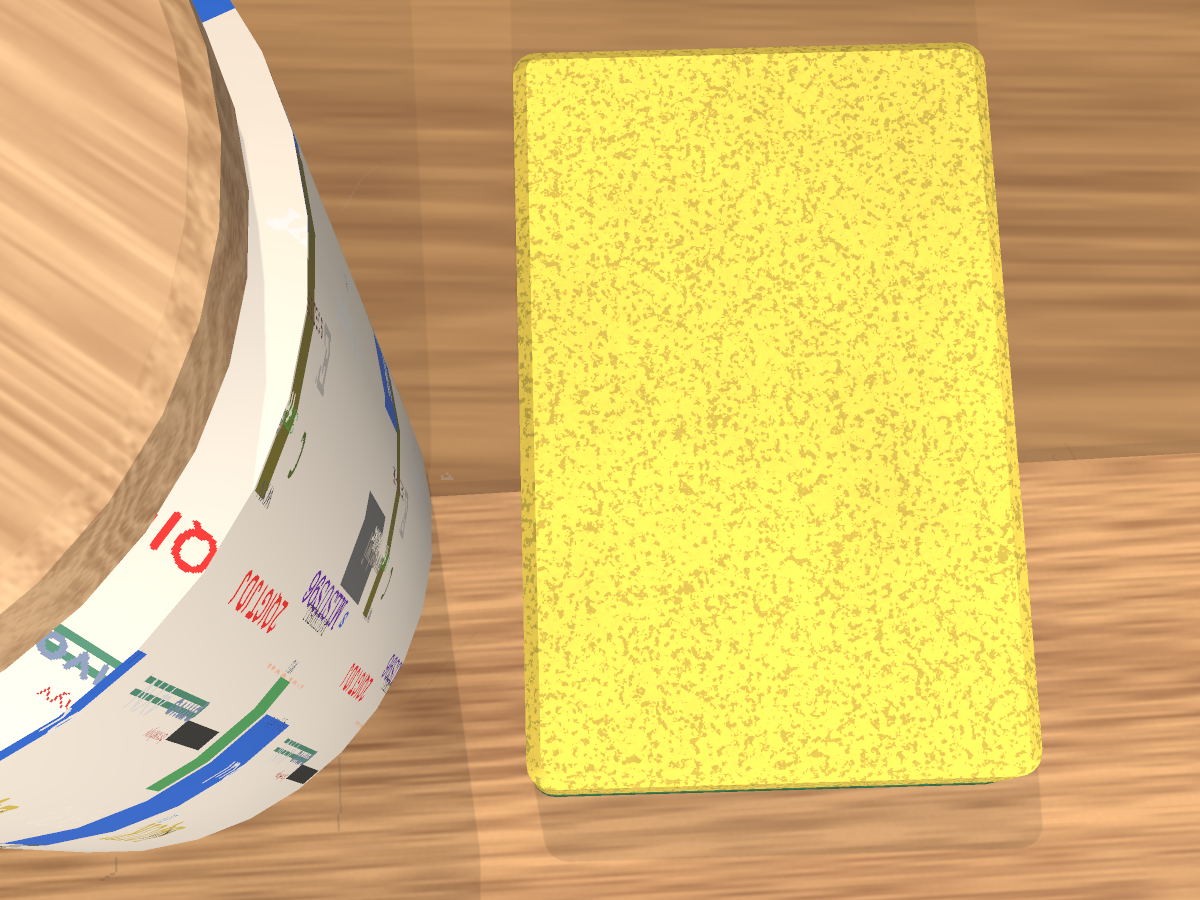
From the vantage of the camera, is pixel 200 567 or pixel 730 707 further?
pixel 730 707

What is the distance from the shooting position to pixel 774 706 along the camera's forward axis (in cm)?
24.1

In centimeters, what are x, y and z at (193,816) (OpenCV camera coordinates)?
(-5.1, 4.6, 22.7)

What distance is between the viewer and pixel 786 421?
250mm

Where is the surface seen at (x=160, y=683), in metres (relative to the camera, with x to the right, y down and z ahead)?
(-0.038, 0.020, 0.155)

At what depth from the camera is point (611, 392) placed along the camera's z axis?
251 millimetres

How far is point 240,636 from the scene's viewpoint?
6.56 inches

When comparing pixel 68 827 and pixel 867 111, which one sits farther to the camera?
pixel 867 111

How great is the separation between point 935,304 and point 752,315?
26mm

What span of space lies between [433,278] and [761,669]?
0.273 ft

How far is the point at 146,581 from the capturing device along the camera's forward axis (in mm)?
141

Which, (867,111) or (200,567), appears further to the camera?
(867,111)

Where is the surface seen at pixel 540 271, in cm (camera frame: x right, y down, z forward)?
(-0.8, -2.5, 25.5)

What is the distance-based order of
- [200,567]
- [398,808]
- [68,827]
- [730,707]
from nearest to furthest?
[200,567] → [68,827] → [730,707] → [398,808]

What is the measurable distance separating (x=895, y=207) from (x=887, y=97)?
17 mm

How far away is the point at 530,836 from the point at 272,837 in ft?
0.122

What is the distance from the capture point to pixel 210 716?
0.179 meters

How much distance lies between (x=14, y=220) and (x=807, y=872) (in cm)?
16.8

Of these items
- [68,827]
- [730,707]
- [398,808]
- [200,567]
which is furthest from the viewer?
[398,808]

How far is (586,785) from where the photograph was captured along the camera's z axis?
24.0 centimetres

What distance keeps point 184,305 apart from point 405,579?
0.113 metres

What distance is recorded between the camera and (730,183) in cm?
25.8

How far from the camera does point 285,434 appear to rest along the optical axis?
0.150 m
